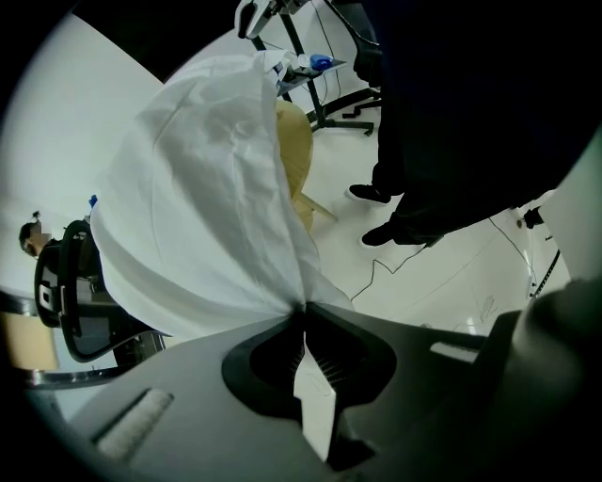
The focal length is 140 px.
Q: Tell me: point (355,154) or point (406,267), which is nearer the camera?
A: Point (406,267)
Q: How far is point (413,295) from where the picture was taken?
A: 68.0 cm
Q: What's the range from the camera to point (371,248)?
A: 78.8 cm
Q: From where this photo was taken, how far away is point (364,232)?
A: 84.2 cm
Q: Which one is farther, camera-wise: point (380,282) or point (346,167)?
A: Point (346,167)
